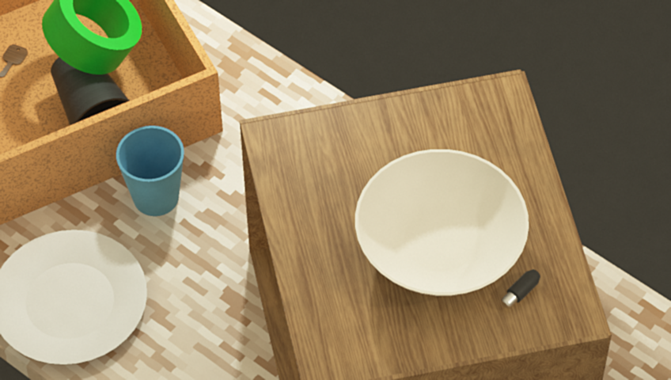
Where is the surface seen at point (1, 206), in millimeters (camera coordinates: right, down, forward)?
(-391, 19, 2518)

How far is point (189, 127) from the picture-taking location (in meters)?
2.577

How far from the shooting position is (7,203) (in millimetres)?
2518

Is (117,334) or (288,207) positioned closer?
(288,207)

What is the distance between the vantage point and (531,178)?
2.260 meters

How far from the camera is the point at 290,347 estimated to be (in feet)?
8.021

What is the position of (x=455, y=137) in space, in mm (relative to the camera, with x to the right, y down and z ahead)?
(128, -56, 2290)

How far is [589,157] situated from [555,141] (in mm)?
62

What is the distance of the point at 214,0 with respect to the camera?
3716 millimetres

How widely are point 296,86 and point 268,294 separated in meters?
0.304

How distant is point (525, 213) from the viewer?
218.6 cm

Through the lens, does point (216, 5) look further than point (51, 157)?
Yes

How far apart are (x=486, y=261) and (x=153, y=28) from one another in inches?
27.30

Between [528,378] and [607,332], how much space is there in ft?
0.316

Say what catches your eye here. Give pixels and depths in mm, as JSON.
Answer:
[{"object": "key", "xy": [13, 58], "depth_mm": 2675}]

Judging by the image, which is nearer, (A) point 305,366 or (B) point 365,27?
(A) point 305,366

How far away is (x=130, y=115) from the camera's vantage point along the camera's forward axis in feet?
8.208

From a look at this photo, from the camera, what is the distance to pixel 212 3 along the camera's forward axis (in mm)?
3712
